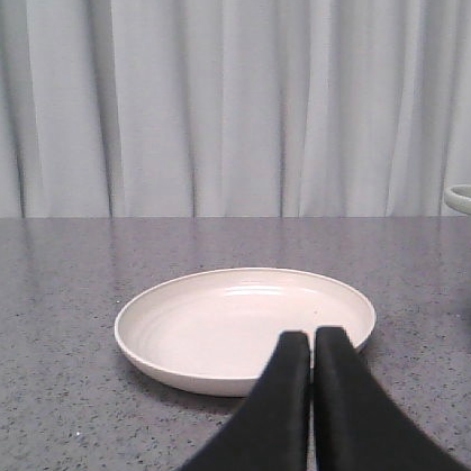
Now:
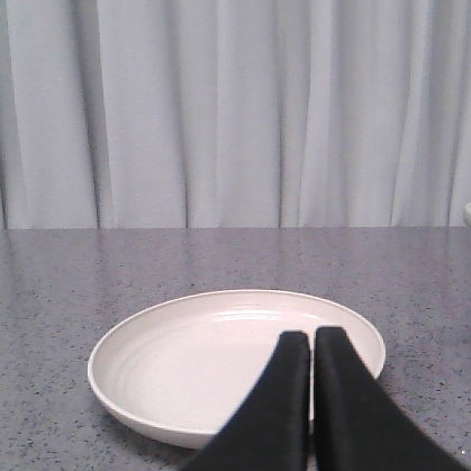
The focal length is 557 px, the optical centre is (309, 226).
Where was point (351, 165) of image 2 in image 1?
[348, 158]
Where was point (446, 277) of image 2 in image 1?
[435, 260]
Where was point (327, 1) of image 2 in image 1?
[326, 4]
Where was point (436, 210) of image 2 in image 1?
[429, 201]
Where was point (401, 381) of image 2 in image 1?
[390, 344]
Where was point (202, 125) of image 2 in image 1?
[209, 120]
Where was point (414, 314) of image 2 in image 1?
[404, 291]
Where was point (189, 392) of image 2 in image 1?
[202, 352]
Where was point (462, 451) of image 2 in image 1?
[440, 399]
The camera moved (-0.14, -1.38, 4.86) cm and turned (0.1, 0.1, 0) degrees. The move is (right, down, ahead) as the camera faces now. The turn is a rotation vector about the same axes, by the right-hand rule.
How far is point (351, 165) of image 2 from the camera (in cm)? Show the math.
Match in image 1: (348, 158)
Lens distortion: small
Without the rotation = (348, 158) rotated by (-0.1, -0.1, 0) degrees = (347, 159)
Shift in y = 159 - 165 = -6 px, too small to triangulate
Estimated depth: about 77.7 cm
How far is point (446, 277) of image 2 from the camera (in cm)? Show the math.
Match in image 1: (435, 260)
Lens distortion: small
Without the rotation = (435, 260) rotated by (-0.1, -0.1, 0) degrees = (434, 261)
Shift in y = 261 - 277 = -16 px
Pixels from centre = 261 - 226 = 35 px
Depth = (focal length * move down - pixels from centre * move ahead) / shift = (557 * (-1.38) - 35 * 4.86) / (-16) = (-768.66 - 170.1) / (-16) = -938.76 / (-16) = 58.7 cm
